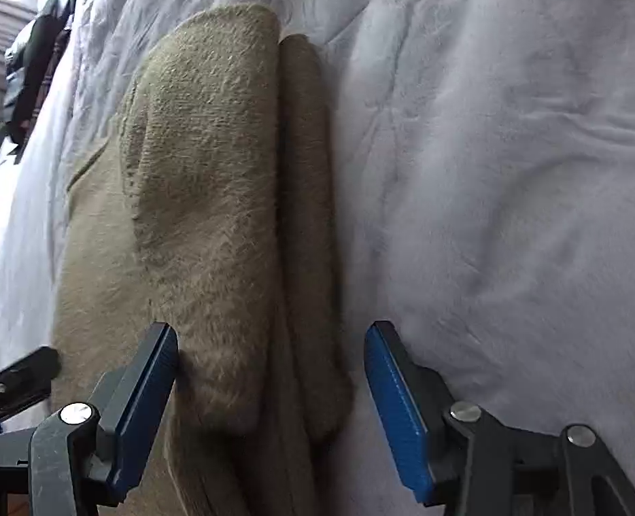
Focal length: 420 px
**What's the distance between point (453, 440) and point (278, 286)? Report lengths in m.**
0.069

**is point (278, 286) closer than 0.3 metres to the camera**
yes

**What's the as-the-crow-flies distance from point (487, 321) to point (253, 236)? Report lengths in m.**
0.068

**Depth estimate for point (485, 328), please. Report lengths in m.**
0.092

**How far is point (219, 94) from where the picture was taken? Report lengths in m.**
0.135

